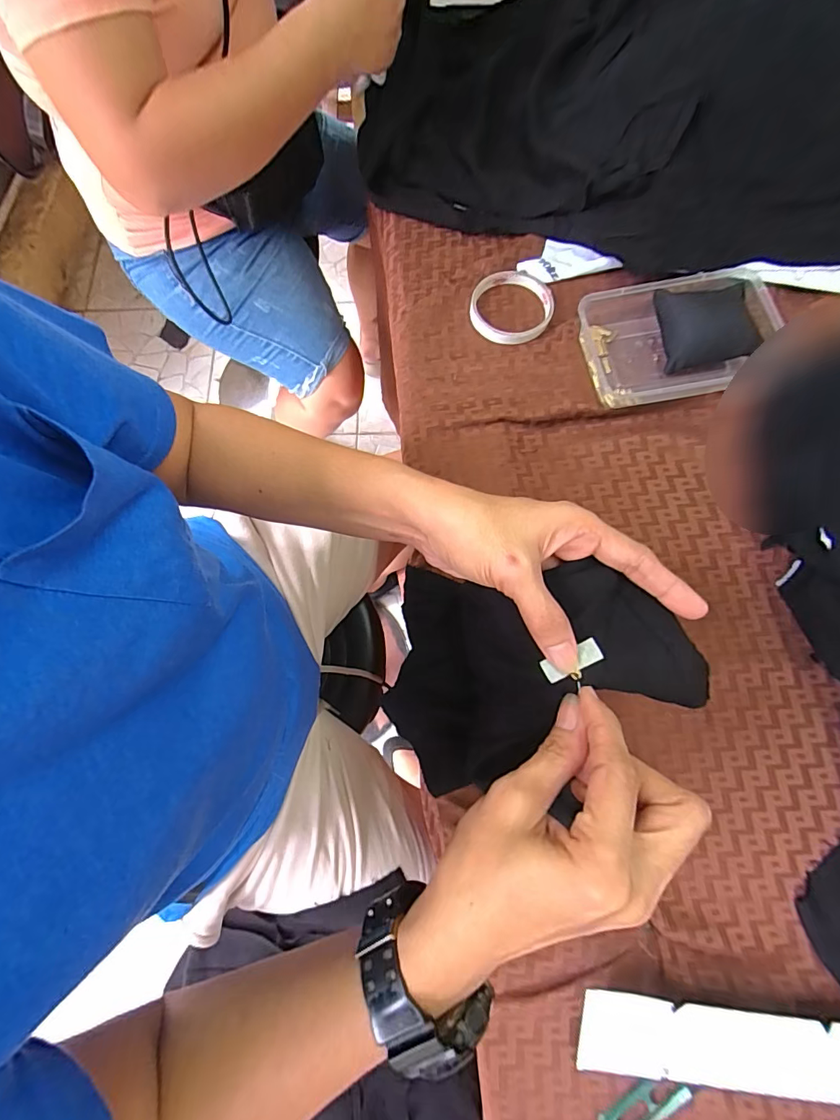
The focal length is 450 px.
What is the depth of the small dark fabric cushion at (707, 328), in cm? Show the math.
Opposite edges: (660, 337), (756, 320)
Actual span ≈ 9.4 cm
Apparent span = √((756 - 660)² + (337 - 320)²) = 97 px
Depth = focal length × actual span / apparent span = 450 × 9.4 / 97 = 43.6 cm
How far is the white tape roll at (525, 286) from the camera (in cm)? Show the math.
Opposite edges: (468, 308), (555, 308)
Actual span ≈ 9.1 cm
Apparent span = 555 - 468 = 87 px
Depth = focal length × actual span / apparent span = 450 × 9.1 / 87 = 47.1 cm
